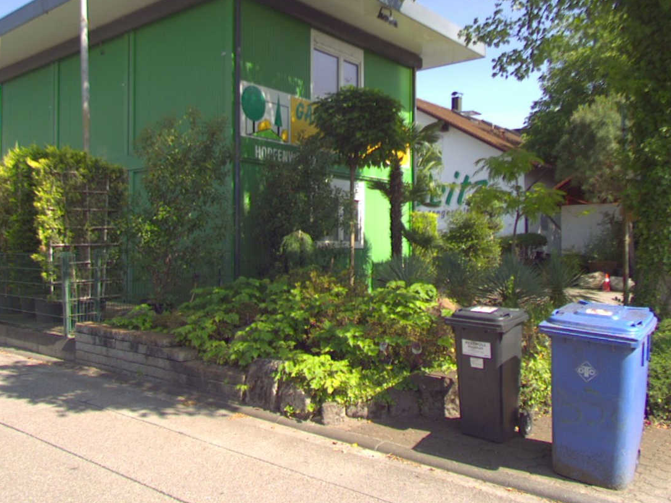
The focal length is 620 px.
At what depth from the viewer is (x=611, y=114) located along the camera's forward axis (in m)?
18.1

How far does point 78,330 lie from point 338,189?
184 inches

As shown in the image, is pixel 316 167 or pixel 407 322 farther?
pixel 316 167

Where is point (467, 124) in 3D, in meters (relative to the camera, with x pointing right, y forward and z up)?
(7.04, 33.82, 6.64)

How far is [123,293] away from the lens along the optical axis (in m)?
8.94

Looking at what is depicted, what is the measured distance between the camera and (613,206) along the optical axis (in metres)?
21.6

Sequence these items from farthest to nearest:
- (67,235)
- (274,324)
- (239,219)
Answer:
(239,219)
(67,235)
(274,324)

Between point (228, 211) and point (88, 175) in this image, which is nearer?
point (88, 175)

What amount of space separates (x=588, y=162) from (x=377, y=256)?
8179mm

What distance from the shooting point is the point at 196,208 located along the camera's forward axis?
8897 millimetres

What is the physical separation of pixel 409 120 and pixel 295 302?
5538 mm

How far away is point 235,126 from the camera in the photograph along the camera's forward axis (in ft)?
33.4

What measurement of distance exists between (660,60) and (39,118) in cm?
1286

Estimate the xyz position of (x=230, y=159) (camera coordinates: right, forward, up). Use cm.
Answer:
(-148, 853, 126)

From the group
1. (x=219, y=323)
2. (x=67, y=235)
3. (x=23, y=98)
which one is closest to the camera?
(x=219, y=323)

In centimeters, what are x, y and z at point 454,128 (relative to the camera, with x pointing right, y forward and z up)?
(582, 3104, 590)

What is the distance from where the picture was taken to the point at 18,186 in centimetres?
862

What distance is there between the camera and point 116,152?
12207mm

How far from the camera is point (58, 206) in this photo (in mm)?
8063

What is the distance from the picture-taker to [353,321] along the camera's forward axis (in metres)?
6.09

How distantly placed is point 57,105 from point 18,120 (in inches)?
78.6

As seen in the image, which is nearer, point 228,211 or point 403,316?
point 403,316

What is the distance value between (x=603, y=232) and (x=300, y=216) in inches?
613
